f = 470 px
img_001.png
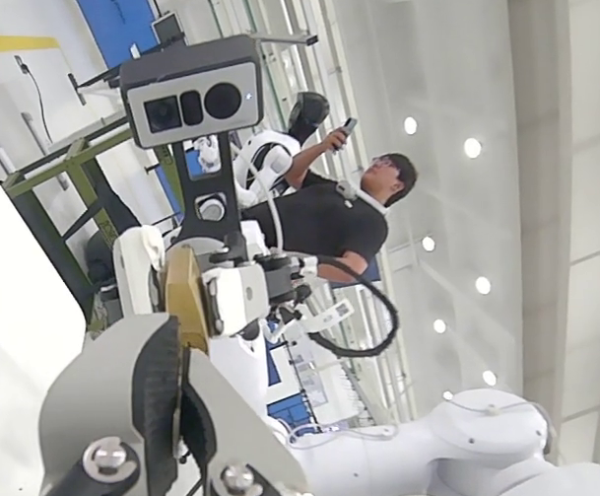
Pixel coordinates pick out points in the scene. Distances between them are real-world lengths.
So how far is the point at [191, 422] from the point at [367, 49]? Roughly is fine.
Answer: Best guess: 6.4 meters.
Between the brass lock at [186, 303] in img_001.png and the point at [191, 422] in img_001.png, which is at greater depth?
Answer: The brass lock at [186, 303] in img_001.png is deeper.
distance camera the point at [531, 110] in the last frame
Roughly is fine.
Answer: Somewhere near 4.9 meters.
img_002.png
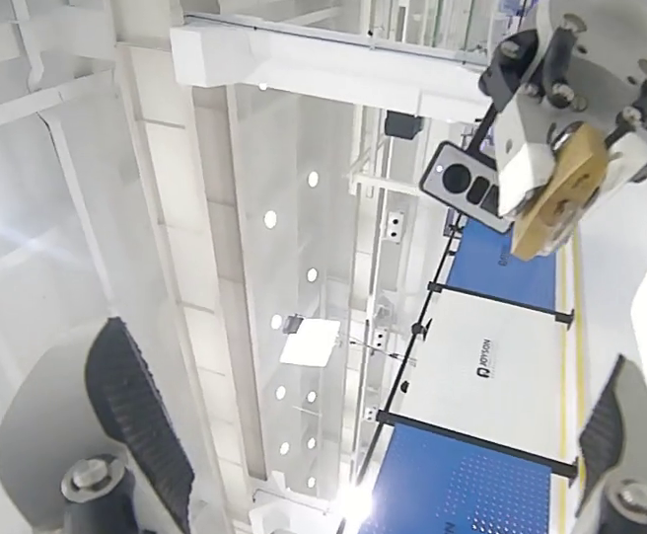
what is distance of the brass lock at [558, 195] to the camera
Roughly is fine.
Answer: Around 0.2 meters.
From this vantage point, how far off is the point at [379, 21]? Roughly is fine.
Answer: 6.0 meters from the camera.
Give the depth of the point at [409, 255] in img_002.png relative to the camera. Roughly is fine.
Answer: Maybe 6.6 meters.
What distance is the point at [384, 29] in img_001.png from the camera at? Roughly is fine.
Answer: The depth is 5.9 meters.
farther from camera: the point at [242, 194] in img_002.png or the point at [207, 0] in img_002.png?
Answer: My answer is the point at [242, 194] in img_002.png.
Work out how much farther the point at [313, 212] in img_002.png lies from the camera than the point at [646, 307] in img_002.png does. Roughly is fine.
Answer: My estimate is 6.1 meters.
